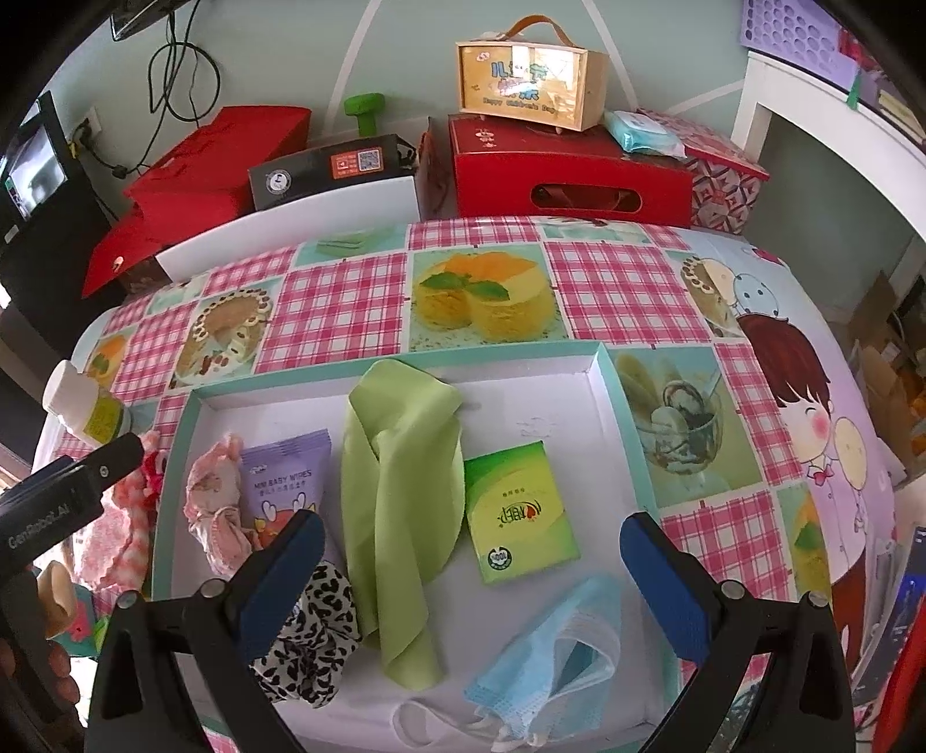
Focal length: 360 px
> To shift a zoomed-in viewing window from the green tissue pack at x=518, y=515 over to the leopard-print scrunchie at x=313, y=631, would the window move left or right?
left
> Want the leopard-print scrunchie at x=313, y=631 farther from the image centre? Push it from which side, left or right?
right
